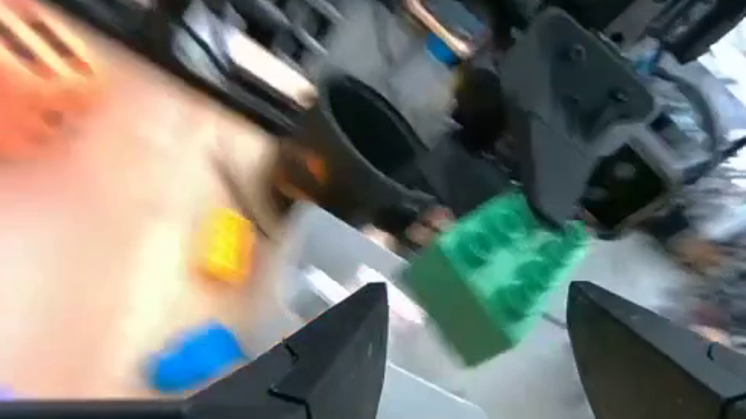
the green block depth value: 5in
